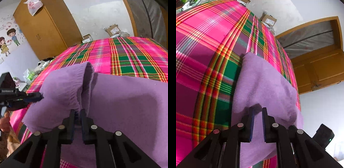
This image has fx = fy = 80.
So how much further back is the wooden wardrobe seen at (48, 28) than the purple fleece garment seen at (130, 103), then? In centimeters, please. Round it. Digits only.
71

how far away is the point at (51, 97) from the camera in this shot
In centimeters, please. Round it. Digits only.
17

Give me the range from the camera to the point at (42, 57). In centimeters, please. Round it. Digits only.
134

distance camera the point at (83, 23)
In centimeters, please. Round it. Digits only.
113

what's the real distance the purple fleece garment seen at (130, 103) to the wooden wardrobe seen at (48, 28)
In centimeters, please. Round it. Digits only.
124

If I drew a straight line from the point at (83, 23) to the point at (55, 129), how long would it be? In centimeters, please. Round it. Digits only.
157

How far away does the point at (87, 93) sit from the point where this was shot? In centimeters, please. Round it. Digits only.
16

